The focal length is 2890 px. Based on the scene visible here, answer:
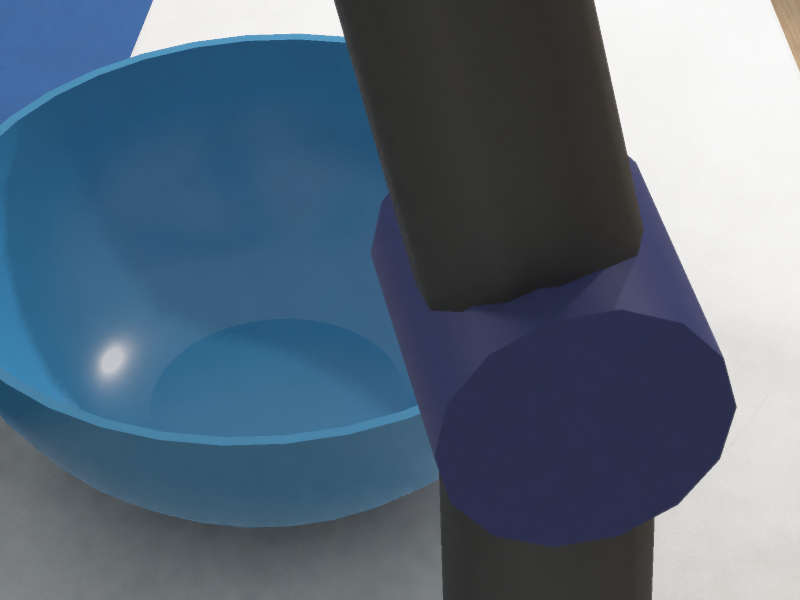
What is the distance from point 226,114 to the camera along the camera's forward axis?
828mm

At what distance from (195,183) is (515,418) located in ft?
1.10

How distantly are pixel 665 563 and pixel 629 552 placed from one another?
19.4 cm

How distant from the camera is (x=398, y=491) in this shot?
72.2cm

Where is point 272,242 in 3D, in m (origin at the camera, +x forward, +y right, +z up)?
(0.831, -0.037, 0.017)

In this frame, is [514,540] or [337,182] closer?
[514,540]

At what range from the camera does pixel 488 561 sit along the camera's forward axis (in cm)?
55.1

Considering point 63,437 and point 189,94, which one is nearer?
point 63,437

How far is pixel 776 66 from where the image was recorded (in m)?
0.92

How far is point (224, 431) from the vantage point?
2.571ft

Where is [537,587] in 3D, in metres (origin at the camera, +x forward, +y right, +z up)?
(0.550, 0.026, -0.055)

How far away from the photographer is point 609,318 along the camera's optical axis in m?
0.50

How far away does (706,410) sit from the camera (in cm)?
51.6

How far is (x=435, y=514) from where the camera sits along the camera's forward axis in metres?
0.76

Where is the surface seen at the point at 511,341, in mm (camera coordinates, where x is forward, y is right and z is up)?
(497, 19, -7)

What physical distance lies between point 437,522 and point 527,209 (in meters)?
0.28

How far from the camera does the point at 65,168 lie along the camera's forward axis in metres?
0.81

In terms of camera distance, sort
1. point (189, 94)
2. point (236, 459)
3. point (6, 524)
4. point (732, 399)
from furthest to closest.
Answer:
1. point (189, 94)
2. point (6, 524)
3. point (236, 459)
4. point (732, 399)

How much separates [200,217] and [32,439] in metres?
0.13

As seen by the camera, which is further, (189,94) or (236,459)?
(189,94)

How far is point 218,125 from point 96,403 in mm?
93

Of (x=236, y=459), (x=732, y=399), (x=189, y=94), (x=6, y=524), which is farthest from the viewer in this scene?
(x=189, y=94)

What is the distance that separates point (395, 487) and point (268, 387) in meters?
0.09
